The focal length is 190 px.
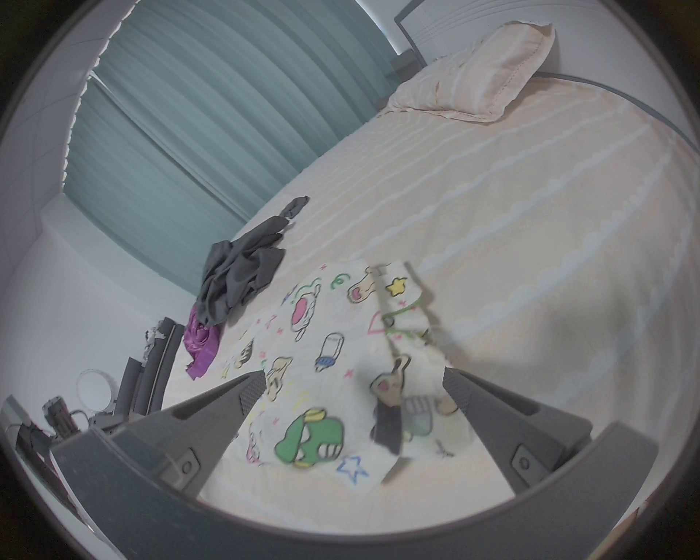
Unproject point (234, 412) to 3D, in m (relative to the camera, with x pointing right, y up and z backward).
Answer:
(-0.048, -0.055, -0.061)

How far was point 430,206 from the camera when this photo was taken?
0.742 ft

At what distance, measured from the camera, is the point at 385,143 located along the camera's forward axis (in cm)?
45.3

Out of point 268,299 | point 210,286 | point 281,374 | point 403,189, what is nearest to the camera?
point 281,374

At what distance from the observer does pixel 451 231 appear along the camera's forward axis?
18.8cm

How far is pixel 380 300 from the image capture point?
0.583 feet

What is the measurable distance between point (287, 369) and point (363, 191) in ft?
1.11

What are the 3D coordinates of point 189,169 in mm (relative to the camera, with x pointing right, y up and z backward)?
(-1319, 913, -1113)

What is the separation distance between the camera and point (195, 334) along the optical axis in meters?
0.43

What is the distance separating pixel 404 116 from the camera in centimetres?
51.1

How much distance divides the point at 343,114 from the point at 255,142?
2.209 feet

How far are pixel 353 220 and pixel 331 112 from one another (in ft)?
4.26

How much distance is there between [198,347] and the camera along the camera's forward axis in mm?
433

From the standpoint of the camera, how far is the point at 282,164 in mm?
1269

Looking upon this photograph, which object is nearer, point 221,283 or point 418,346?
point 418,346

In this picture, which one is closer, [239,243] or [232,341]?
[232,341]

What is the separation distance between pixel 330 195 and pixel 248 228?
2.792 feet

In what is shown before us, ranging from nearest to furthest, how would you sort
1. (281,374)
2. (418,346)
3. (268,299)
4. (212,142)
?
(418,346)
(281,374)
(268,299)
(212,142)

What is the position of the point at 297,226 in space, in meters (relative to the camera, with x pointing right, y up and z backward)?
(-0.141, 0.146, -0.489)

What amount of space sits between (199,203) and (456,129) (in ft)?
6.34

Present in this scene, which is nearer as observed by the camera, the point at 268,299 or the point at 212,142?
the point at 268,299

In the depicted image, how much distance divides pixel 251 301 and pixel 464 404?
447 millimetres

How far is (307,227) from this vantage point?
17.28 inches
